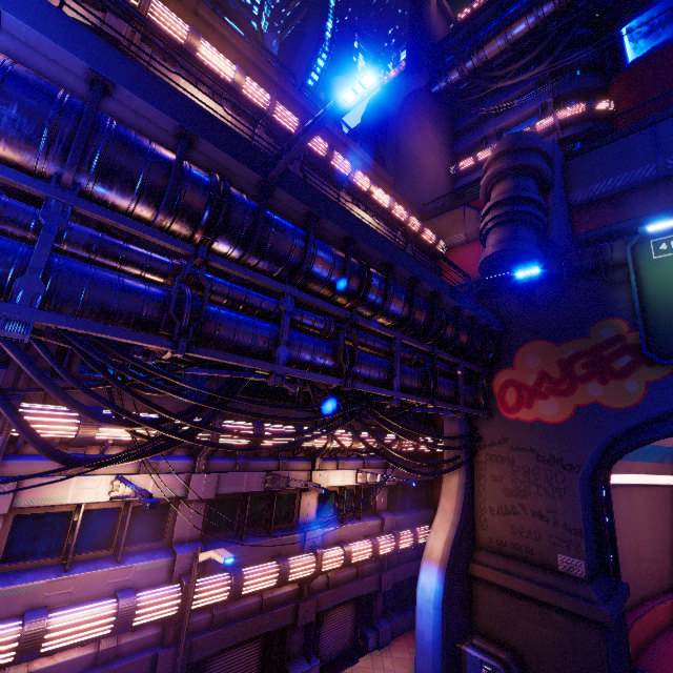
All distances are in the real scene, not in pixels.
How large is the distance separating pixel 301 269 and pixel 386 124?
923 inches

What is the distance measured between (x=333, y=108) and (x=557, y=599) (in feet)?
60.9

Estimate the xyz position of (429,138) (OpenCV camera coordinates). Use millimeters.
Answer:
(9049, -19273, 32719)

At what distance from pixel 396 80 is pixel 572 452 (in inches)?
1227

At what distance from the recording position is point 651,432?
14.9 meters

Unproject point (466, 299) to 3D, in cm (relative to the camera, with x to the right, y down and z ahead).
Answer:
(585, -168, 1515)

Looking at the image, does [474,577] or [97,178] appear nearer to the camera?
[97,178]

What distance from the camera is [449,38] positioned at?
32500mm

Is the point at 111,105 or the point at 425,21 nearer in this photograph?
the point at 111,105

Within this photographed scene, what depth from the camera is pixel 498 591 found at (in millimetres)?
15008

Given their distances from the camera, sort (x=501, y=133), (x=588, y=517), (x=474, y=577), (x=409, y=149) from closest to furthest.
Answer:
(x=588, y=517)
(x=474, y=577)
(x=409, y=149)
(x=501, y=133)

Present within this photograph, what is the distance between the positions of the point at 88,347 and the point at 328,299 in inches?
239

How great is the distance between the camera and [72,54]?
5.61 metres

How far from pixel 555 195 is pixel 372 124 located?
16.1 m

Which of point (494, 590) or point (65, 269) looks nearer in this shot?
point (65, 269)

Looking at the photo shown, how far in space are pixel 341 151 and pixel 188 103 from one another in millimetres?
15525

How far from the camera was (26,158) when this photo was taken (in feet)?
18.6

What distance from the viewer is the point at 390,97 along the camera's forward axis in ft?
90.0

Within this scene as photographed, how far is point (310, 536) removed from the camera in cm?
1345

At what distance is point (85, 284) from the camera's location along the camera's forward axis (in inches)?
244

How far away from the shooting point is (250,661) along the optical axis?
38.9 feet

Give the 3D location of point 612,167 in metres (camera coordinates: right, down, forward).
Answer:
(14.41, -8.81, 17.56)

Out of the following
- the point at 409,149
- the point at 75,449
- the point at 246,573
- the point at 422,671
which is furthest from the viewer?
the point at 409,149
